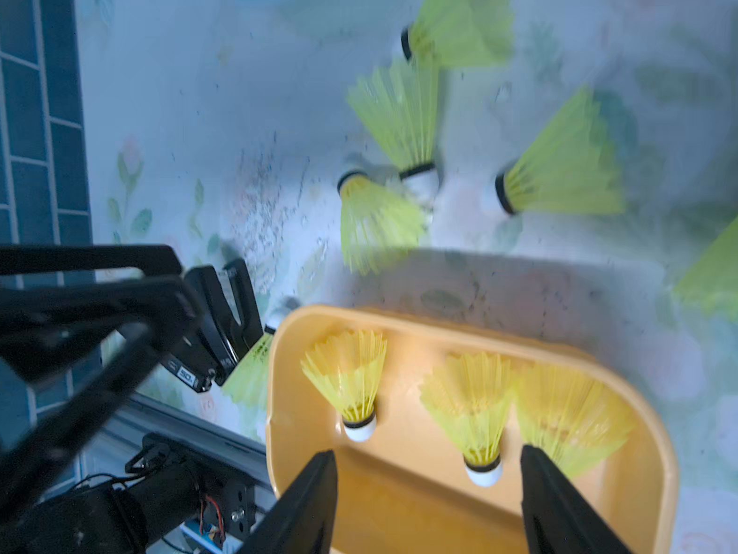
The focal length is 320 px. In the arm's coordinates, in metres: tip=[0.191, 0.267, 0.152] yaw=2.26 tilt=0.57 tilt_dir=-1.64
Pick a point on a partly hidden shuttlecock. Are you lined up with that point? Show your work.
Partly hidden shuttlecock: pixel (467, 390)
Going straight down, the gripper lands at: (504, 340)
Gap right in the picture ≈ -0.023 m
Gap up in the picture ≈ -0.034 m
Picture right, in the arm's axes = (cos(yaw), sin(yaw)) = (cos(2.26), sin(2.26)) = (-0.636, 0.772)
Picture up, in the arm's axes = (-sin(yaw), cos(yaw)) = (-0.772, -0.636)
Move = gap right * picture right + gap up * picture up = -0.023 * (-0.636, 0.772) + (-0.034) * (-0.772, -0.636) = (0.041, 0.004) m
New position = tip + move = (0.191, 0.267) + (0.041, 0.004) = (0.232, 0.271) m
Length of the move = sqrt(0.041^2 + 0.004^2) = 0.041 m
Lined up (within 0.02 m)? 0.041 >= 0.02, so no
